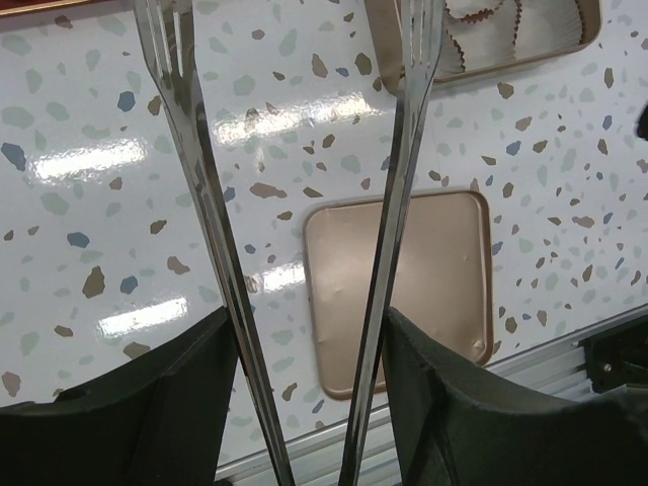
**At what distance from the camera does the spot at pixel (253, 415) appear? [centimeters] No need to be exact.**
Around 37 cm.

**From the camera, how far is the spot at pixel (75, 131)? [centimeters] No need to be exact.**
Around 30 cm.

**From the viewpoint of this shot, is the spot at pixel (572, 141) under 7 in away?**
Nope.

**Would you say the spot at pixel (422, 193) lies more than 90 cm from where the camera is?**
Nope.

